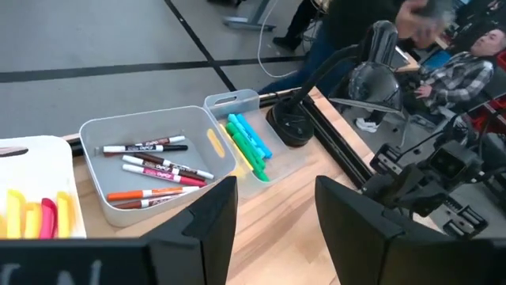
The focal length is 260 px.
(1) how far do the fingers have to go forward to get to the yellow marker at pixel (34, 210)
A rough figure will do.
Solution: The yellow marker at pixel (34, 210): 0.17 m.
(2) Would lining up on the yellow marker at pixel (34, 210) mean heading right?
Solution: no
